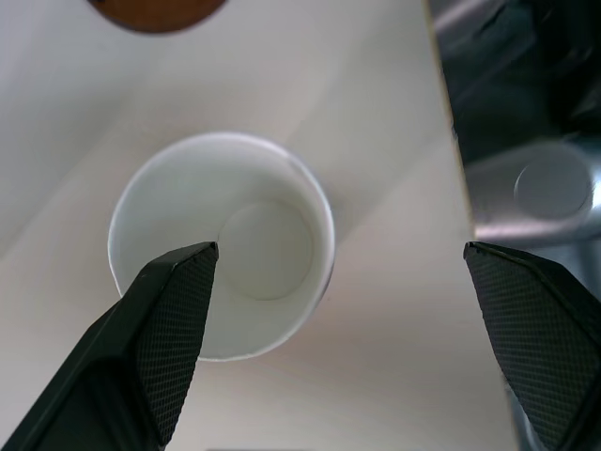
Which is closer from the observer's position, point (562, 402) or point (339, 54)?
point (562, 402)

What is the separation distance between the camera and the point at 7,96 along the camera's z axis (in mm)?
222

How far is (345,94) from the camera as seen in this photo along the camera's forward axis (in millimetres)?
208

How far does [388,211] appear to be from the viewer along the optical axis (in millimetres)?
203

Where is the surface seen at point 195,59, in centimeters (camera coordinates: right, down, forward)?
(-6.1, -9.8, 21.5)

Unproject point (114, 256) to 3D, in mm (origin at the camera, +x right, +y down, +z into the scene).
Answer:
(-59, 9, 116)

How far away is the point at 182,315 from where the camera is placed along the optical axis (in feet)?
0.254

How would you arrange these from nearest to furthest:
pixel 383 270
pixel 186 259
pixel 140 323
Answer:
1. pixel 140 323
2. pixel 186 259
3. pixel 383 270

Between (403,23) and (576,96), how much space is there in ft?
0.664

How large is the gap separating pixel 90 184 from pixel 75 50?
0.269ft

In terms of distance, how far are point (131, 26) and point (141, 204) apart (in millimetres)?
149

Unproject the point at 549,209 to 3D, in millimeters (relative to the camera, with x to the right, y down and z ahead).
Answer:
(216, -16, 318)

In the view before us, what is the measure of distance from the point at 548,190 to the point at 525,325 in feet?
0.973

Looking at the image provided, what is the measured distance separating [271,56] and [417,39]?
82 mm

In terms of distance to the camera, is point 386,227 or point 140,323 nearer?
point 140,323

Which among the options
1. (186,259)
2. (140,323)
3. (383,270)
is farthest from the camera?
(383,270)

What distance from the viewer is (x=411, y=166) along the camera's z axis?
20.3 cm

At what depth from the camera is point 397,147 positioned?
204 millimetres

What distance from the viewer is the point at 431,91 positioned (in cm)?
20.4

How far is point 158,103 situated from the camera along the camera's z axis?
0.215 meters

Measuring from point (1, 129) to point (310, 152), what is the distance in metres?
0.188

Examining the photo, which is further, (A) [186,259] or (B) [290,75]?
(B) [290,75]

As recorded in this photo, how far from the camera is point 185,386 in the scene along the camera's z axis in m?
0.078
